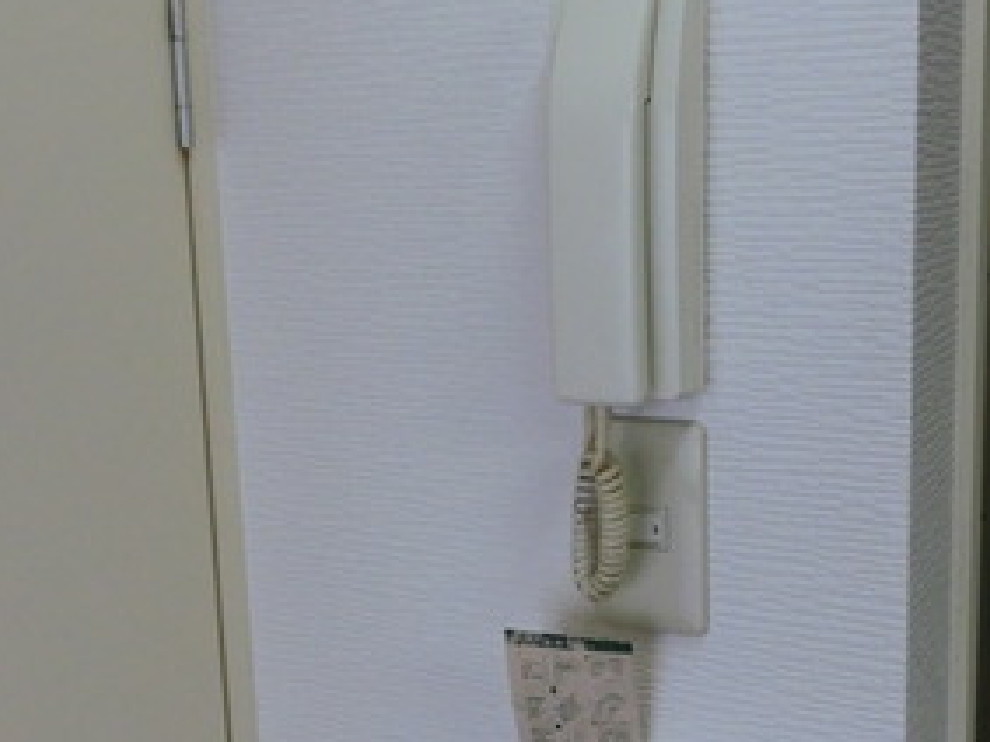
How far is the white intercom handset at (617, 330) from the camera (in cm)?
74.5
